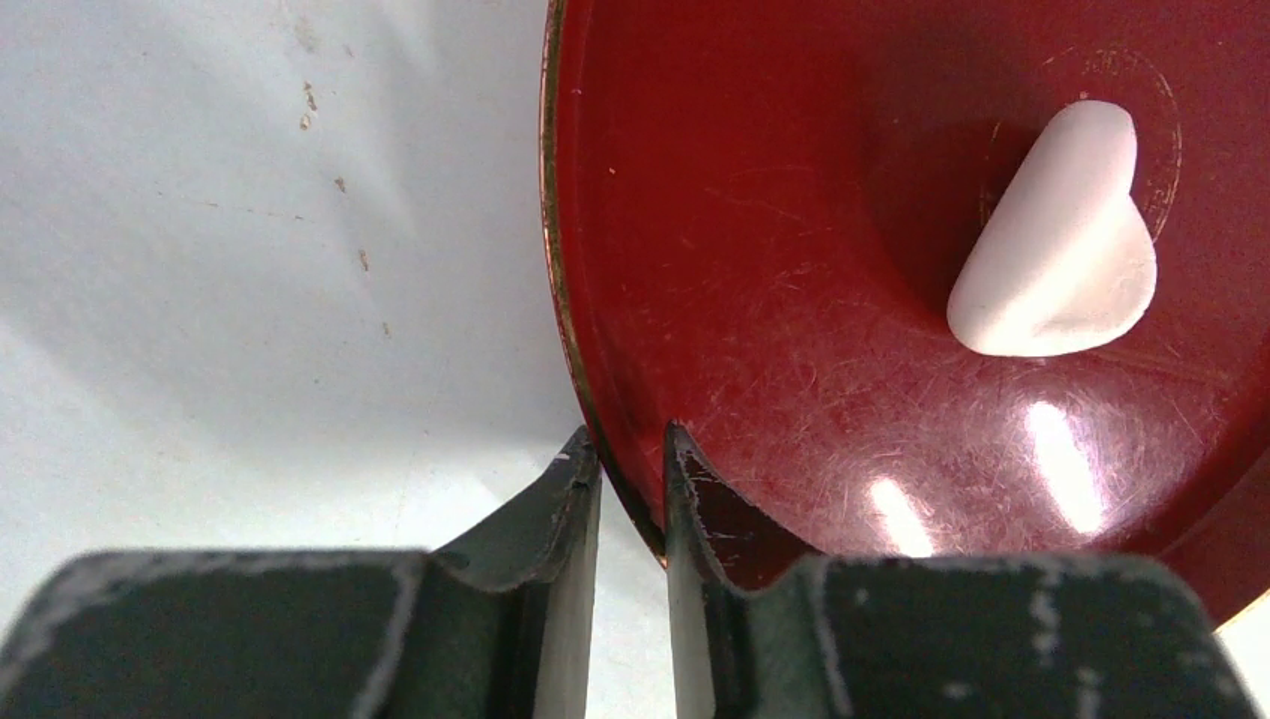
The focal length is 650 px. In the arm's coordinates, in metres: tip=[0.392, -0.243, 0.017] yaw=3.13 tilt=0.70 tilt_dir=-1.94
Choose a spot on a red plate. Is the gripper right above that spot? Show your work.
Red plate: pixel (787, 141)
Going straight down, the gripper lands at: (632, 442)
Gap right in the picture ≈ 0.037 m
Gap up in the picture ≈ 0.067 m
Picture right, in the arm's axes = (cos(yaw), sin(yaw)) = (cos(3.13), sin(3.13)) = (-1.000, 0.012)
Picture up, in the arm's axes = (-sin(yaw), cos(yaw)) = (-0.012, -1.000)
Move = gap right × picture right + gap up × picture up = 0.037 × (-1.000, 0.012) + 0.067 × (-0.012, -1.000) = (-0.038, -0.067) m
New position = tip + move = (0.392, -0.243) + (-0.038, -0.067) = (0.354, -0.310) m
Distance to move = √((-0.038)² + (-0.067)²) = 0.077 m
Lined up (within 0.02 m)? 0.077 ≥ 0.02, so no
